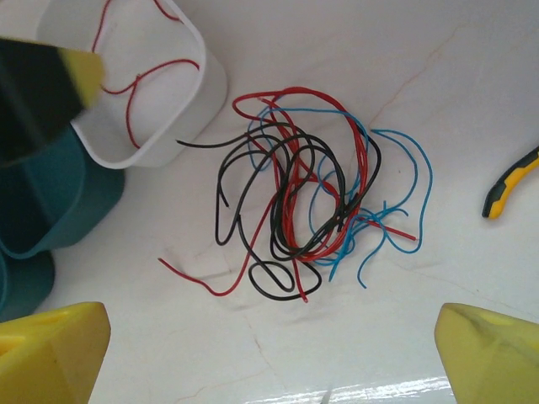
Relative position in the image: is the white plastic tray at (152, 37) right or left of the teal tray at (59, 193)?
right

which direction in depth does the yellow-and-black handle at (498, 194) travel to get to the white plastic tray at (152, 37): farther from the camera or closer to it?
farther

The location of the teal tray at (59, 193): how do I move the yellow-and-black handle at (498, 194) there, using the camera's left/right, up/down and forward/back?
0.446 meters left, 0.006 meters up, 0.201 meters forward

Assuming the white plastic tray at (152, 37) stays put, should the yellow-and-black handle at (498, 194) be carried down or up in the picture to reach it?
up

